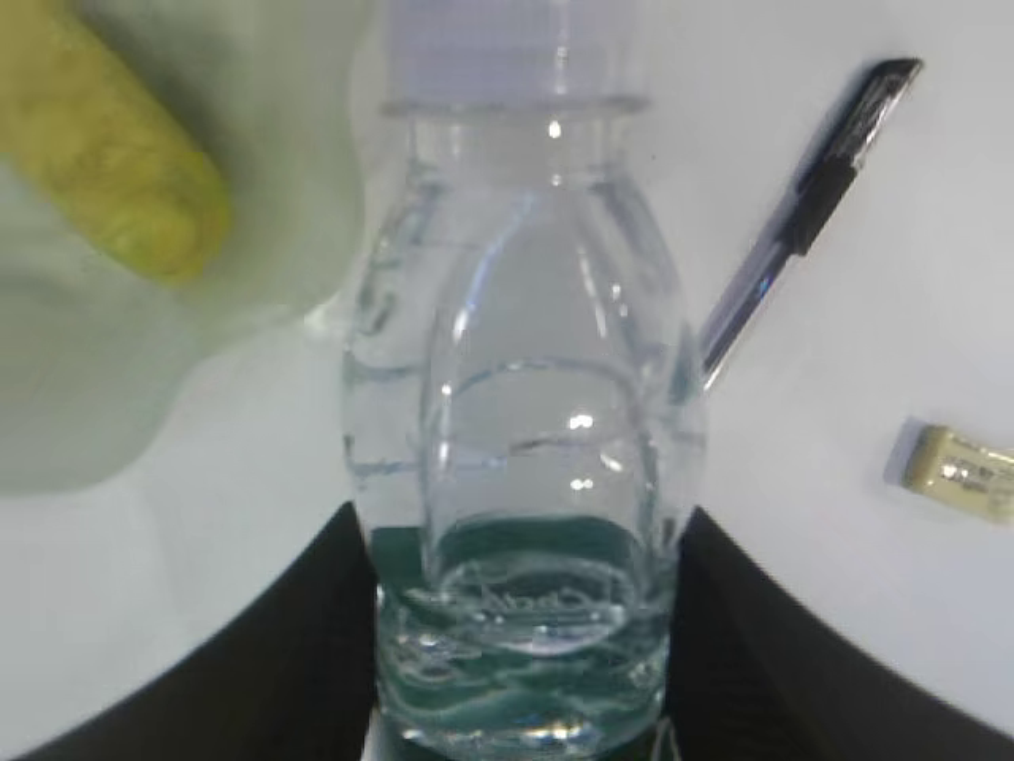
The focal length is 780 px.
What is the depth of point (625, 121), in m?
0.234
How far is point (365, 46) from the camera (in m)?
0.223
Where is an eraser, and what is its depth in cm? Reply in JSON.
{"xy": [953, 470], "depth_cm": 24.5}
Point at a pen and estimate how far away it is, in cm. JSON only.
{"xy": [791, 238], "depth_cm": 23.9}
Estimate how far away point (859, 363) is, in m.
0.249
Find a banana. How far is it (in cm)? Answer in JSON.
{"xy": [113, 143], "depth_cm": 17.4}
